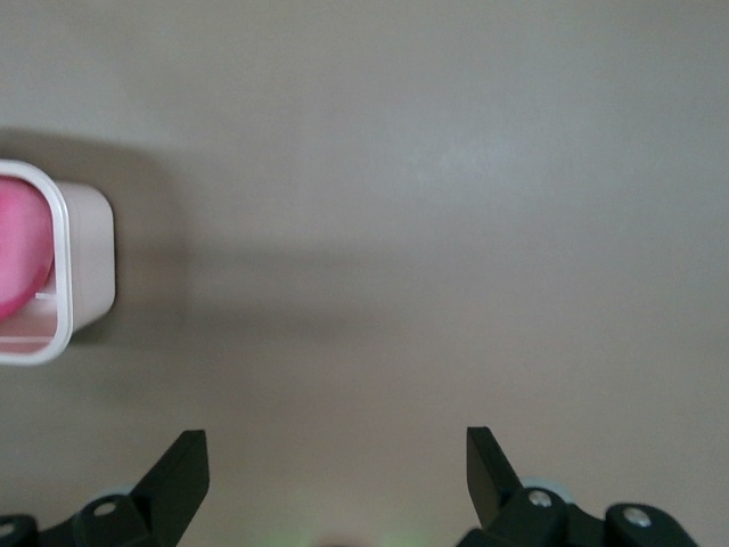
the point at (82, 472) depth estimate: 0.71 meters
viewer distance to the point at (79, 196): 0.55 meters
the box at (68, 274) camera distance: 0.50 meters
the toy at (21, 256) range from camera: 0.52 meters
